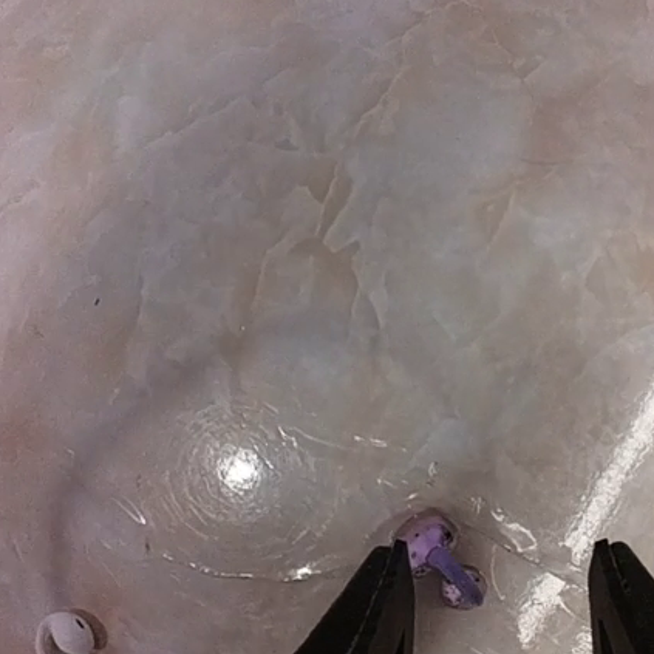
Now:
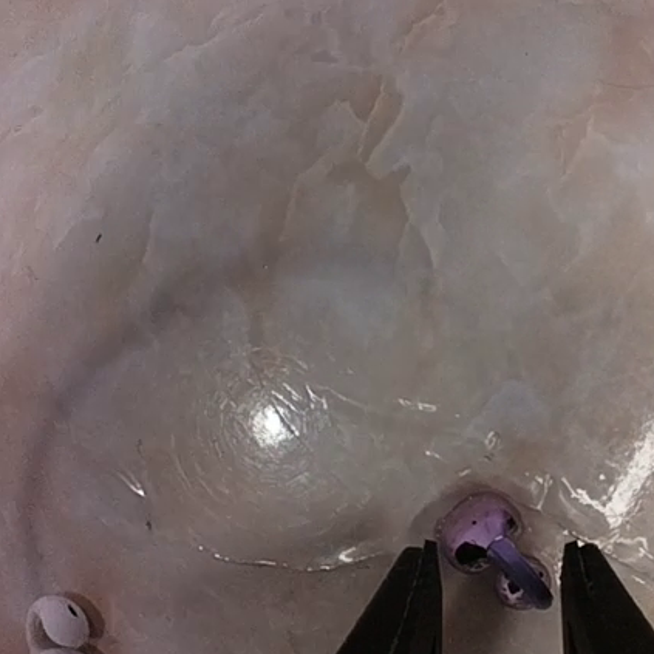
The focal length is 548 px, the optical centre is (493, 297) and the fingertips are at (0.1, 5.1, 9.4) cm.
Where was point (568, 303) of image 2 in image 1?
[493, 354]
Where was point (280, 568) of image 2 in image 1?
[260, 579]
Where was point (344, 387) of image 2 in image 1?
[309, 427]
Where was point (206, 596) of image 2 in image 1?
[196, 606]
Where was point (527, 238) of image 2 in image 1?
[458, 301]
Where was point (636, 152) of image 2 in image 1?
[552, 221]
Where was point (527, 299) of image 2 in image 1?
[459, 351]
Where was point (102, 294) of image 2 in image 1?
[102, 350]
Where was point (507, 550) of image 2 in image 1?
[444, 558]
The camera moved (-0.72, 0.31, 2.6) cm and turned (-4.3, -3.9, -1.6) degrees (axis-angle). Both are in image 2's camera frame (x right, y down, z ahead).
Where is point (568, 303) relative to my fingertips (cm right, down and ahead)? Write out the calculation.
Same point in image 1: (493, 354)
Lens distortion: small
Corrected for the turn = (493, 354) rotated by (4.3, 3.9, 1.6) degrees = (529, 313)
Parallax in x = 529 - 568 = -39 px
Pixels from centre = 529 - 493 = 36 px
Depth = (focal length × move right - pixels from centre × move ahead) / parallax = (548 × (-0.72) - 36 × 2.6) / (-39) = (-394.56 - 93.6) / (-39) = -488.16 / (-39) = 12.5 cm
Right of the camera = (x - centre x) × depth / focal length = (568 - 493) × 12.5 / 548 = 1.7 cm
Down from the camera = (y - centre y) × depth / focal length = (303 - 297) × 12.5 / 548 = 0.1 cm
Offset = (right, down, depth) - fingertips = (1.7, 0.1, 12.5) - (0.1, 5.1, 9.4) = (1.6, -5.0, 3.1) cm
If I closed now, would that point be between the fingertips? no
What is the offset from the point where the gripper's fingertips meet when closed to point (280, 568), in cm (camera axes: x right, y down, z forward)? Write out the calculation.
Same point in image 1: (260, 579)
Lens distortion: too large to triangulate
Depth by eye ≈ 10.5 cm
Right of the camera ≈ -4.7 cm
Down from the camera ≈ 6.0 cm
Offset = (right, down, depth) - fingertips = (-4.7, 6.0, 10.5) - (0.1, 5.1, 9.4) = (-4.8, 0.9, 1.1) cm
If I closed now, would that point be between the fingertips? maybe
